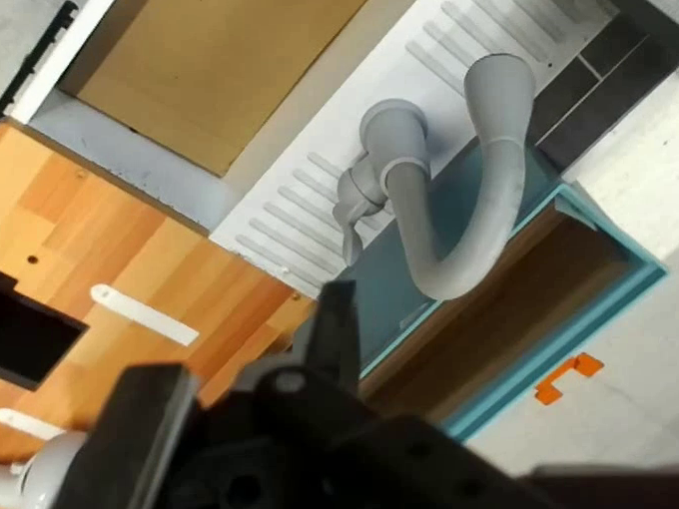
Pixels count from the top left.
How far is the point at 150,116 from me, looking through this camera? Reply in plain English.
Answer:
The point at 150,116 sits about 24.6 inches away.
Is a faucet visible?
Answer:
yes
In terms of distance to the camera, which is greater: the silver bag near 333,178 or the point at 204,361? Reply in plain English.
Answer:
I can't tell, because I don't see any silver bag.
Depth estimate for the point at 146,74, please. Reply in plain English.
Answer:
I'd say 23.8 inches.
